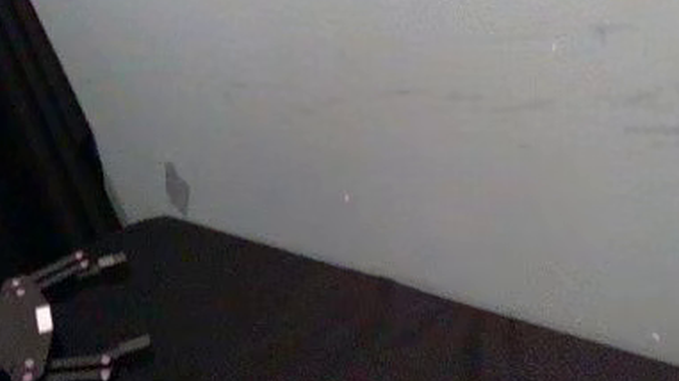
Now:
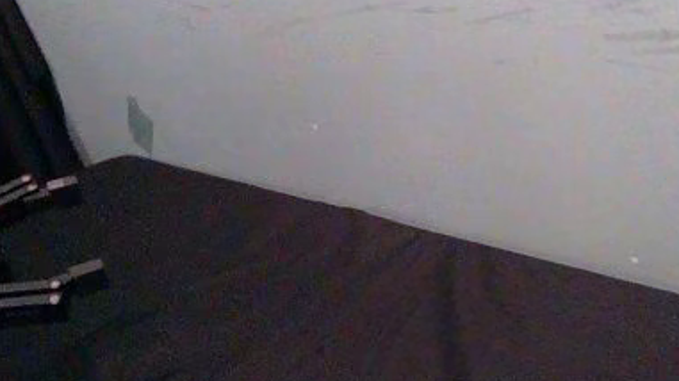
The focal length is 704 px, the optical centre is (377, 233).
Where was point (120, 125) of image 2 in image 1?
[157, 187]
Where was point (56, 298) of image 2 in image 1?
[106, 373]
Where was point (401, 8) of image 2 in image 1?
[432, 94]
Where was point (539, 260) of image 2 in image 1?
[563, 334]
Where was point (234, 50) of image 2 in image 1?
[270, 124]
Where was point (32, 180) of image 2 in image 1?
[84, 257]
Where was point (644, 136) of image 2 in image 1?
[663, 221]
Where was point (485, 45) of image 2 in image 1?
[511, 131]
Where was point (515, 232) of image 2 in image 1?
[540, 305]
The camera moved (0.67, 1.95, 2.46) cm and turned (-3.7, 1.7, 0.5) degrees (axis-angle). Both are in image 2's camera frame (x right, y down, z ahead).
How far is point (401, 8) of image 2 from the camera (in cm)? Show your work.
Same point in image 1: (432, 94)
Lens distortion: small
Without the rotation = (432, 94) rotated by (3.7, -1.7, -0.5) degrees = (410, 46)
Parallax in y = 46 - 8 = 38 px
Pixels from centre = 46 - 233 = -187 px
Depth = (focal length · move down - pixels from centre · move ahead) / parallax = (704 · 1.95 - (-187) · 2.46) / 38 = (1372.8 - (-460.02)) / 38 = 1832.82 / 38 = 48.2 cm
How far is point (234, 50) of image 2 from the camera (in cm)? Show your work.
Same point in image 1: (270, 124)
Lens distortion: small
Without the rotation = (270, 124) rotated by (3.7, -1.7, -0.5) degrees = (246, 77)
Parallax in y = 77 - 50 = 27 px
Pixels from centre = 77 - 233 = -156 px
Depth = (focal length · move down - pixels from centre · move ahead) / parallax = (704 · 1.95 - (-156) · 2.46) / 27 = (1372.8 - (-383.76)) / 27 = 1756.56 / 27 = 65.1 cm
